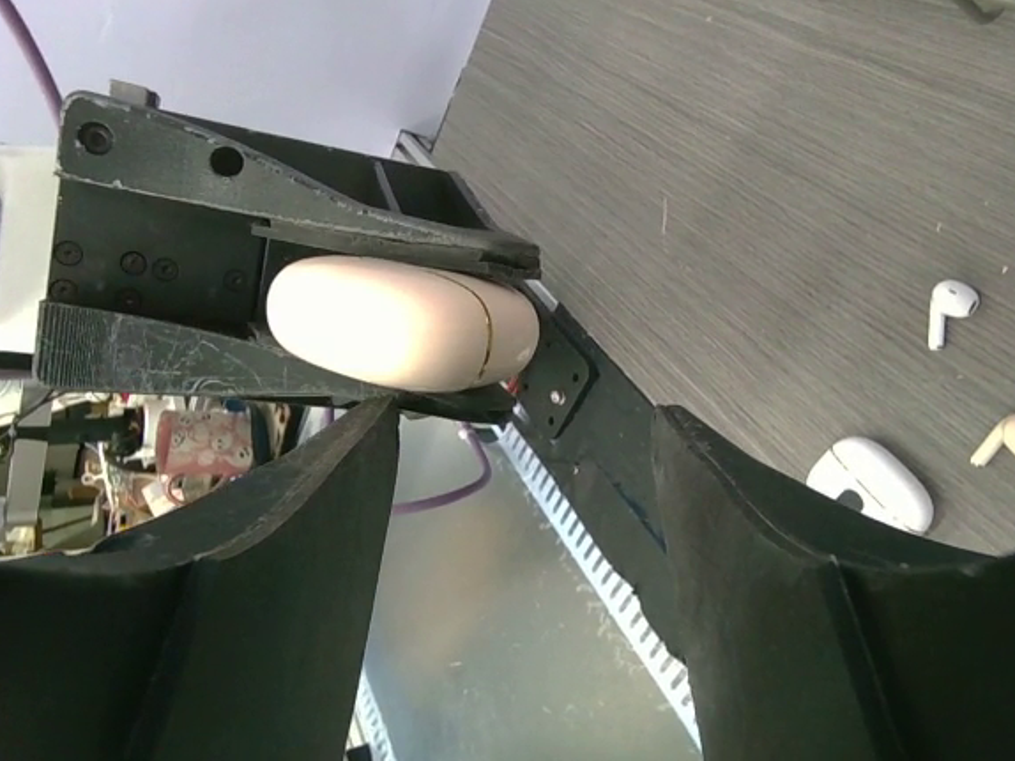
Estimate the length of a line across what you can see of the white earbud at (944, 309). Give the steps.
Real size ≈ 2.4 cm
Endpoints: (928, 328), (967, 284)
Size in the image = √((967 − 928)² + (328 − 284)²) = 59 px
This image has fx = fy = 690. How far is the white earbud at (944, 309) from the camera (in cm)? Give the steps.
Distance = focal length × real size ÷ size in the image = 690 × 2.4 ÷ 59 = 28.1 cm
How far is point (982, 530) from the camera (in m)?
0.29
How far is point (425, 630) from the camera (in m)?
0.63
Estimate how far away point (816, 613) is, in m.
0.06
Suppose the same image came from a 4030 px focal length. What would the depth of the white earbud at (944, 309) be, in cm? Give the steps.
Distance = focal length × real size ÷ size in the image = 4030 × 2.4 ÷ 59 = 163.9 cm
